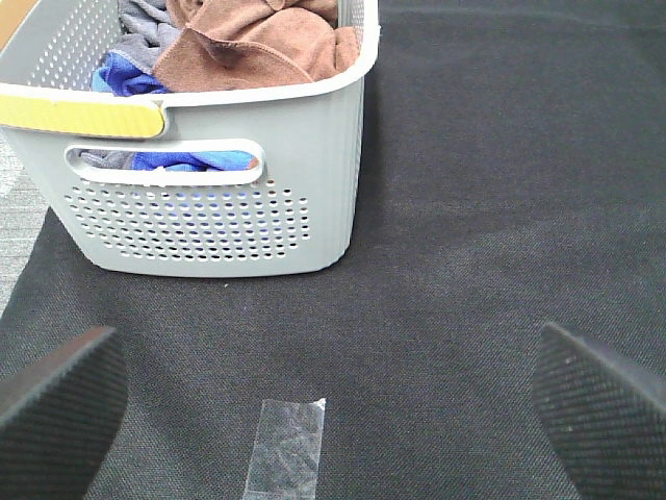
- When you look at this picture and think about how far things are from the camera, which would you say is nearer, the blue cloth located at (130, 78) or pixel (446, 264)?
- Pixel (446, 264), it seems.
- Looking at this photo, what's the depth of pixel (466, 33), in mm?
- 677 mm or so.
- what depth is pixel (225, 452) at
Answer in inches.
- About 13.6 in from the camera.
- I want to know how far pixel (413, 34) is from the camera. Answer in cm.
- 67.7 cm from the camera.
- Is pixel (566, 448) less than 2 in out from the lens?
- nope
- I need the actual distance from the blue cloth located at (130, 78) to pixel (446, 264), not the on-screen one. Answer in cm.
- approx 35.6 cm
